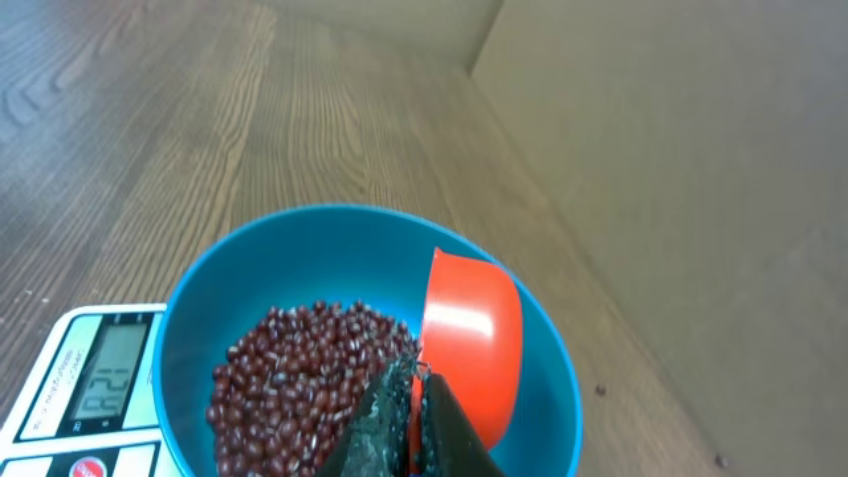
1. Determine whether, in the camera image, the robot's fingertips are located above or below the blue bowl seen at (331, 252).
below
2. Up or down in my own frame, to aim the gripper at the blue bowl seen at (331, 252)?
down
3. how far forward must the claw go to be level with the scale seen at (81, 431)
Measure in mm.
61 mm
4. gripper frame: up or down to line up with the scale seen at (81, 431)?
down
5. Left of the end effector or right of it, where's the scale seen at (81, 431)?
left
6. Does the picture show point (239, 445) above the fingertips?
no
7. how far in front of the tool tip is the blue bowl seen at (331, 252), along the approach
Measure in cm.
13.9 cm
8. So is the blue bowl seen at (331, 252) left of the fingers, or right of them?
left
